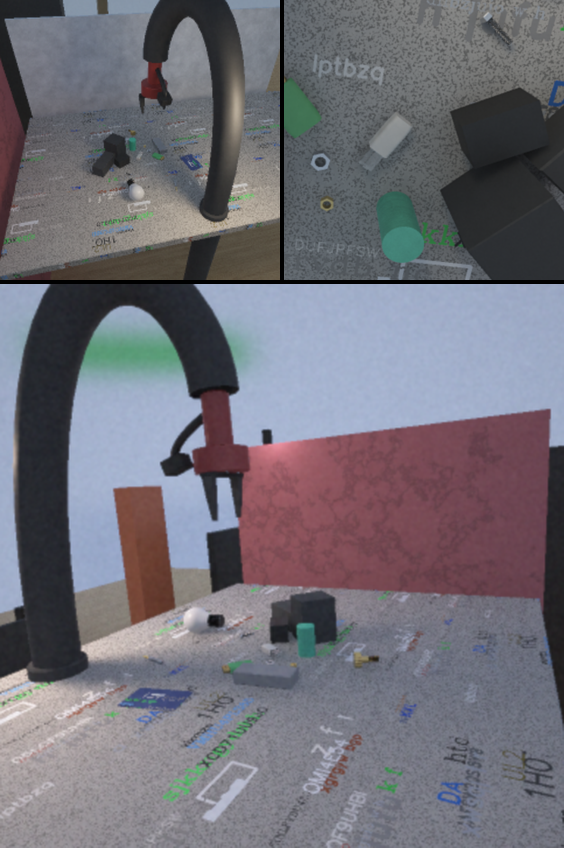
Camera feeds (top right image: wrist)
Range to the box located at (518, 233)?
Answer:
Relative to the camera, the box located at (518, 233) sits at a depth of 27.8 centimetres.
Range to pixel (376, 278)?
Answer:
Relative to the camera, pixel (376, 278) sits at a depth of 37.0 centimetres.
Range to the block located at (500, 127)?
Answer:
Relative to the camera, the block located at (500, 127) sits at a depth of 30.2 centimetres.
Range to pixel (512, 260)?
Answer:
Relative to the camera, pixel (512, 260) sits at a depth of 28.5 centimetres.
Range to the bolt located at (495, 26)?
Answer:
Relative to the camera, the bolt located at (495, 26) sits at a depth of 30.5 centimetres.
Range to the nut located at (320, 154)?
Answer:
Relative to the camera, the nut located at (320, 154) sits at a depth of 31.4 centimetres.
